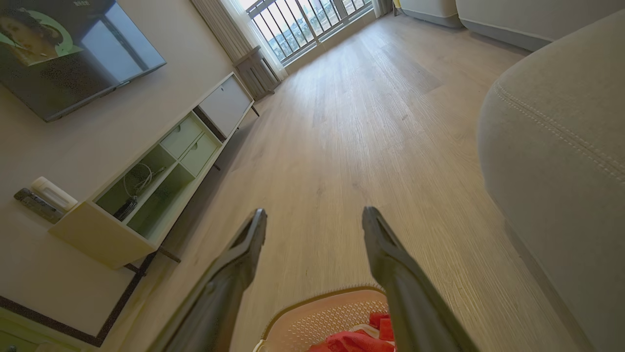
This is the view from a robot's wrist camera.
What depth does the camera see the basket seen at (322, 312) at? 0.5 meters
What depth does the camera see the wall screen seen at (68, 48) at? 1.4 meters
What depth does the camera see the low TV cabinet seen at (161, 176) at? 1.4 meters
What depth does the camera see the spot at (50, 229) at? 1.1 meters
